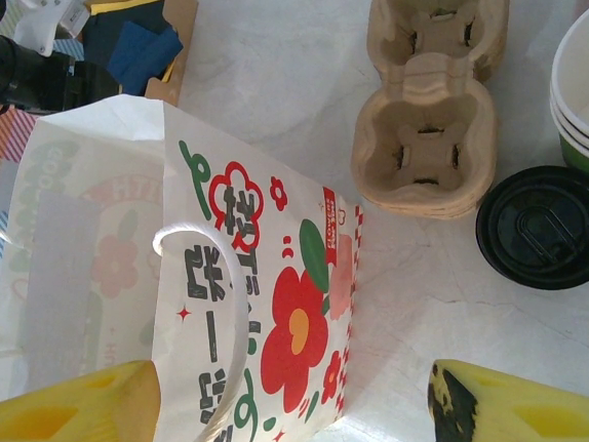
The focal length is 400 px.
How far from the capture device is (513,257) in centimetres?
31.4

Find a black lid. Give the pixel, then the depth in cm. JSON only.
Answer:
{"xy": [548, 226], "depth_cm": 30.8}

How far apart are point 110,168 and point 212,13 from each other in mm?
391

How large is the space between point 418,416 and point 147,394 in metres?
0.332

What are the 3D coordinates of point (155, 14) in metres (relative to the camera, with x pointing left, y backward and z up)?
(0.202, -0.583, 0.299)

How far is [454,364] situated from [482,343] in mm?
293

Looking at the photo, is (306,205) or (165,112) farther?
(306,205)

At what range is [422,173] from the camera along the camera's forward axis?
13.63 inches

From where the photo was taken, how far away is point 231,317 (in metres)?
0.208

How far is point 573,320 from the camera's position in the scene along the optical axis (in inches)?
12.26

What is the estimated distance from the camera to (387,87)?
33.6cm

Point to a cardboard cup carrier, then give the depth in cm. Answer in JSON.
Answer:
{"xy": [430, 94], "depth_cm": 31.9}

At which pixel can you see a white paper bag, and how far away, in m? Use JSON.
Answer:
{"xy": [220, 289], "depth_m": 0.199}

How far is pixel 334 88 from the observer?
45.5 cm

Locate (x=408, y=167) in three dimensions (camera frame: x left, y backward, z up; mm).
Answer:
(-99, -353, 46)

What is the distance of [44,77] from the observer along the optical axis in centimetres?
41.0

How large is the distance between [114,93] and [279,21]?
223 millimetres

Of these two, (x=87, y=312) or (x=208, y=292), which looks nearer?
(x=208, y=292)

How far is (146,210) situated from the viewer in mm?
319

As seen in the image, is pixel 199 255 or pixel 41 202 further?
pixel 41 202
